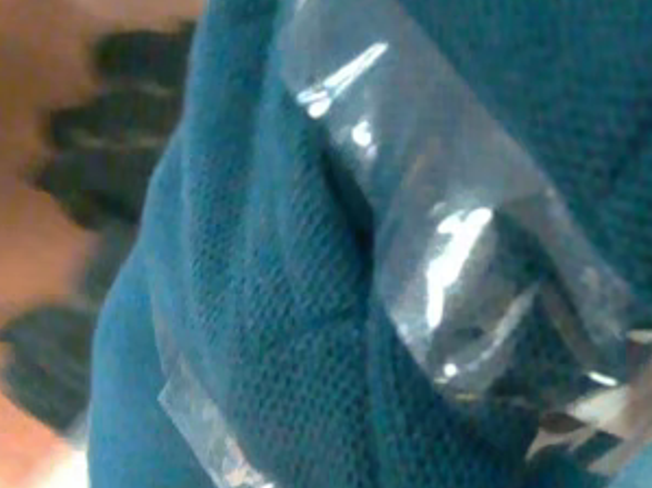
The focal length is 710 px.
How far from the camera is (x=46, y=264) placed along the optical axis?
0.61 metres

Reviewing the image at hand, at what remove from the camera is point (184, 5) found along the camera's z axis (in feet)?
2.58

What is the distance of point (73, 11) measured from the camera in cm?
83.3

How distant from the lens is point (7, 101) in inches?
30.05

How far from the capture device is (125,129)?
0.61 metres
